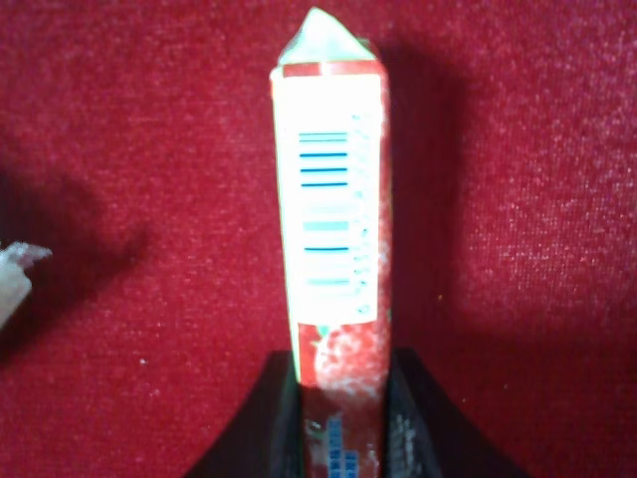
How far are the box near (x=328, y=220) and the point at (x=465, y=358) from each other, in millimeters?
My estimate is 63 millimeters.
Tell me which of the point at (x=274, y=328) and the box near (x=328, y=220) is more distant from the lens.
The point at (x=274, y=328) is deeper.
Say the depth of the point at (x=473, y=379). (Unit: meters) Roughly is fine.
Approximately 0.13 meters.
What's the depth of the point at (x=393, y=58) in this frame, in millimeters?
The point at (x=393, y=58) sits about 108 millimeters away.
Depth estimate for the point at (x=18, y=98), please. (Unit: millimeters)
117 millimeters from the camera.
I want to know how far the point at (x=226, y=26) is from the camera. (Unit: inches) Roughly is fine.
It's roughly 4 inches from the lens.
